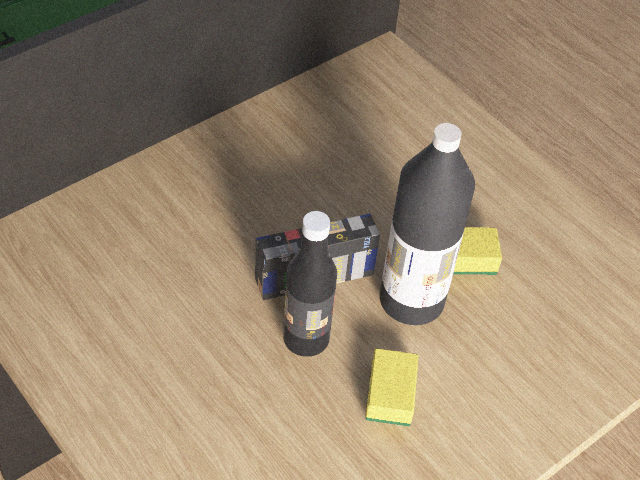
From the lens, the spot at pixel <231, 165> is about 5.0 ft away.
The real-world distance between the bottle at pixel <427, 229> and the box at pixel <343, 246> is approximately 0.5 ft.
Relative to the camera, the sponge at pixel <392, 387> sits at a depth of 4.2 ft.
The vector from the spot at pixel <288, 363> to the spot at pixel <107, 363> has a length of 0.7 ft.
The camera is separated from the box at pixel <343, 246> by 4.4 ft.
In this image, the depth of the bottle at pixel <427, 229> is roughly 4.0 ft.
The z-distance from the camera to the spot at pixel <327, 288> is 4.0 ft.
